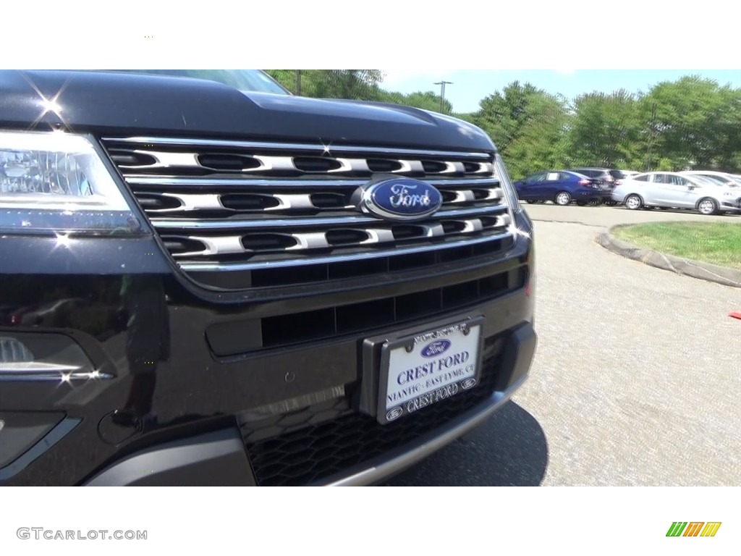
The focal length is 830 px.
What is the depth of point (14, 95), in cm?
166.9
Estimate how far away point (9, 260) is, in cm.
159.6
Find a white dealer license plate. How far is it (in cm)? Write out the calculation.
Position in the image: (428, 368)
Opposite edges: (378, 403), (480, 334)
Apparent size = sqrt((480 - 378)^2 + (403 - 334)^2) = 123 px
Real size ≈ 32.2 cm
Depth = focal length * real size / apparent size = 830 * 32.2 / 123 = 217.3 cm
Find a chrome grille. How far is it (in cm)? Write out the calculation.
Position in the image: (301, 199)
Opposite edges: (132, 190), (508, 211)
Apparent size = sqrt((508 - 132)^2 + (211 - 190)^2) = 377 px
Real size ≈ 87.1 cm
Depth = focal length * real size / apparent size = 830 * 87.1 / 377 = 191.8 cm
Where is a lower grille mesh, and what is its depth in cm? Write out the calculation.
Position in the image: (346, 435)
Opposite edges: (252, 464), (493, 391)
Apparent size = sqrt((493 - 252)^2 + (464 - 391)^2) = 252 px
Real size ≈ 62.5 cm
Depth = focal length * real size / apparent size = 830 * 62.5 / 252 = 205.9 cm
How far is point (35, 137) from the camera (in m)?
1.685
